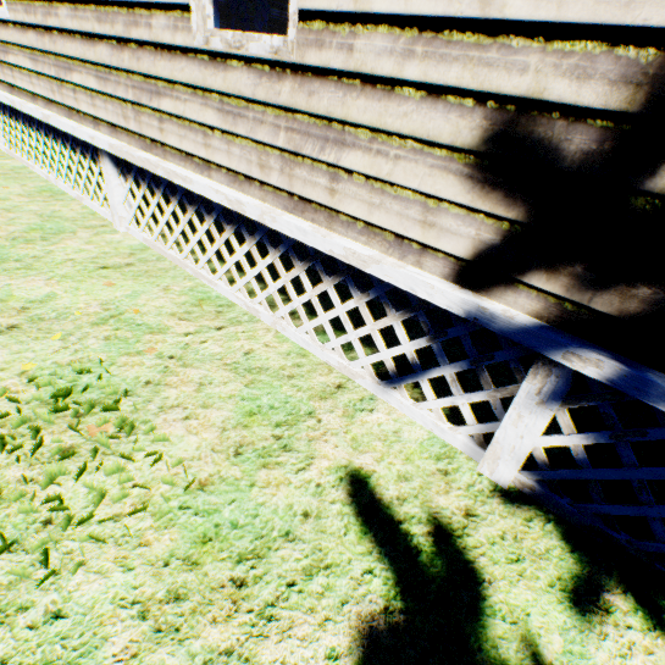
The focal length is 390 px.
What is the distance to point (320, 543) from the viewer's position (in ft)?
6.35

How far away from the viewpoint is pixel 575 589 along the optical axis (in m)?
1.90

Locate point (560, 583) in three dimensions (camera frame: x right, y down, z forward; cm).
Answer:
(115, 127, 192)

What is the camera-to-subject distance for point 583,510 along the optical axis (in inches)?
85.4

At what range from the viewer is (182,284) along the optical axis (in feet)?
13.1

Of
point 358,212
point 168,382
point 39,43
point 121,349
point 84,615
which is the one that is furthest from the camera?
point 39,43

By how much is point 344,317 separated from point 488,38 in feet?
5.80

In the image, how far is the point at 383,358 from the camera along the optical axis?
2.80 meters

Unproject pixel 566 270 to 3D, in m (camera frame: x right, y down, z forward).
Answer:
(1.05, -0.27, 1.78)

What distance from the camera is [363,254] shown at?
7.79ft

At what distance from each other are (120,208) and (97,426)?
339 centimetres

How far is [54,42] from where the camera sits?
4.35m

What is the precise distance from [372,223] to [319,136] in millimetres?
633

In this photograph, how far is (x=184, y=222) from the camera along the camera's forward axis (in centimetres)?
398

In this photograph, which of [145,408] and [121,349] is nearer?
[145,408]

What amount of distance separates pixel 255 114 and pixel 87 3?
2.43 metres

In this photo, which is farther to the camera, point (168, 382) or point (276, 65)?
point (168, 382)

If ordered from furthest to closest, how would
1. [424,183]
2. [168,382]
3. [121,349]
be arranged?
[121,349] > [168,382] > [424,183]

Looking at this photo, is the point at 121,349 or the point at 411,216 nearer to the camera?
the point at 411,216

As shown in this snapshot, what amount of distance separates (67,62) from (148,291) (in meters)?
2.73

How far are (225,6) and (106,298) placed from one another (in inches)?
147

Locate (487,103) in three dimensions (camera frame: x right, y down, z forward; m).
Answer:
(0.68, -1.01, 1.78)

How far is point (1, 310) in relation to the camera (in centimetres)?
324
